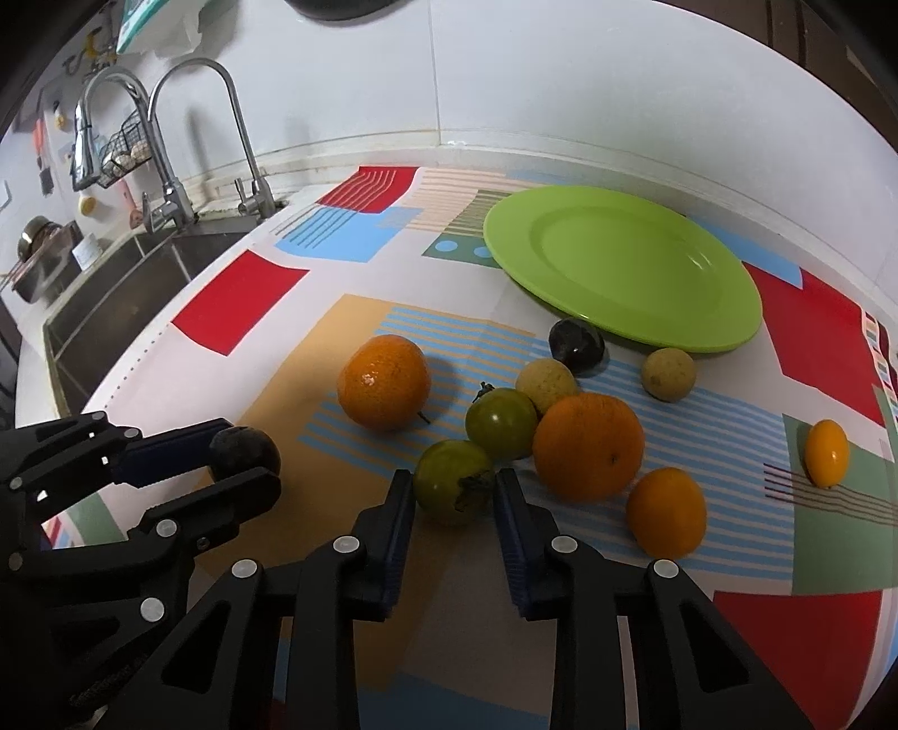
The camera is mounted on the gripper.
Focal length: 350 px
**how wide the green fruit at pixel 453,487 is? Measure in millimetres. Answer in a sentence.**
The green fruit at pixel 453,487 is approximately 26 mm in width.

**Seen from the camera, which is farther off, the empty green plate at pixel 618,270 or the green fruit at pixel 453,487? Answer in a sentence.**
Out of the empty green plate at pixel 618,270 and the green fruit at pixel 453,487, the one further from the camera is the empty green plate.

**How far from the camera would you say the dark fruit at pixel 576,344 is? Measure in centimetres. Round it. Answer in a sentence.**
The camera is separated from the dark fruit at pixel 576,344 by 15 cm.

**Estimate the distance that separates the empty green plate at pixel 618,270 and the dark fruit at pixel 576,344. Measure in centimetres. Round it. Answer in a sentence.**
The empty green plate at pixel 618,270 and the dark fruit at pixel 576,344 sit about 11 cm from each other.

